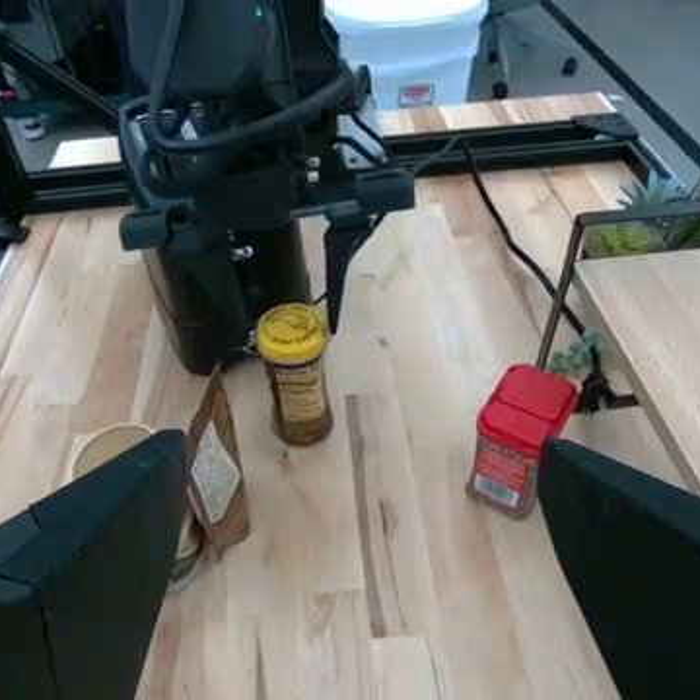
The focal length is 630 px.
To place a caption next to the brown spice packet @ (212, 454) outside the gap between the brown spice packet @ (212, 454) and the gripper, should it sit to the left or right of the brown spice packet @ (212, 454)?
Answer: left
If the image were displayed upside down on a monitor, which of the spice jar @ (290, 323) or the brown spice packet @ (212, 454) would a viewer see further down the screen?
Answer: the spice jar
